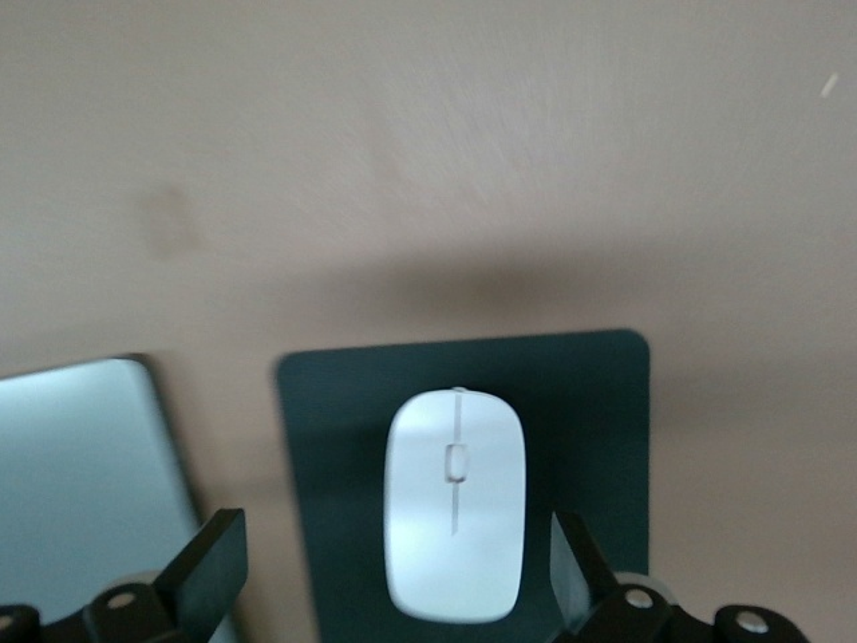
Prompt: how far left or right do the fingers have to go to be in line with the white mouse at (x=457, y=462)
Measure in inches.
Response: Right: 0.8 in.

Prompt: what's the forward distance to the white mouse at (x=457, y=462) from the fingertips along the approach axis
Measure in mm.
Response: 51 mm.

